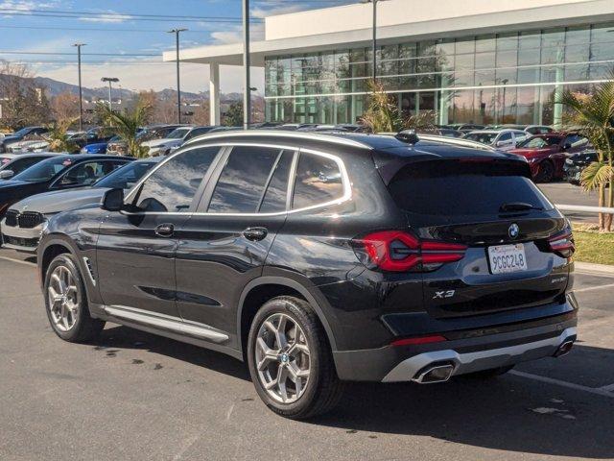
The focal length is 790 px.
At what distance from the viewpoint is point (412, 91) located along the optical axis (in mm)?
49438

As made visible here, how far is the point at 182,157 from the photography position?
238 inches

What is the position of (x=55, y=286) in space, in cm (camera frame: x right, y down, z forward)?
(-226, 50, 707)

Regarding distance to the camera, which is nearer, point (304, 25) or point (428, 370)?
point (428, 370)

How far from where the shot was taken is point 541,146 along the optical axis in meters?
26.0

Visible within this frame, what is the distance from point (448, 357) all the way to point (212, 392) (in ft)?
6.18

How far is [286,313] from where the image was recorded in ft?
16.0

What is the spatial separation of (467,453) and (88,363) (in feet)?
10.5

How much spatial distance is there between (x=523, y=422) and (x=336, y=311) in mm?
1454

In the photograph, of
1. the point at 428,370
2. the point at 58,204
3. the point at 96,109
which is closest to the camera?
the point at 428,370

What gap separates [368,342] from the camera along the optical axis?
14.5 feet

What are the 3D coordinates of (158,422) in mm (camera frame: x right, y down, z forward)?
(-920, 1188, 4883)

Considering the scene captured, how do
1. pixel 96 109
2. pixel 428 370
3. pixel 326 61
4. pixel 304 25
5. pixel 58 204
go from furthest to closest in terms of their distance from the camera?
pixel 304 25, pixel 326 61, pixel 96 109, pixel 58 204, pixel 428 370

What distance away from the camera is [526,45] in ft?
144

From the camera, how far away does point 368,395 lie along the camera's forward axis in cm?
551

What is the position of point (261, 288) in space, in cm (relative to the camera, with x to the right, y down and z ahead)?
(-29, 37, 507)

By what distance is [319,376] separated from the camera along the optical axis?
468cm

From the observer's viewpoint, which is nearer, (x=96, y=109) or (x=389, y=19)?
(x=96, y=109)

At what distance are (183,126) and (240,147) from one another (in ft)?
114

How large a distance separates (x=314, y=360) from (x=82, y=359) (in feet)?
8.26

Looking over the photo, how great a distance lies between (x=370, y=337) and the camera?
4418 mm

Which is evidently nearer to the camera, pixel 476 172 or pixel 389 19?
pixel 476 172

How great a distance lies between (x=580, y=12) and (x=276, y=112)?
24454 mm
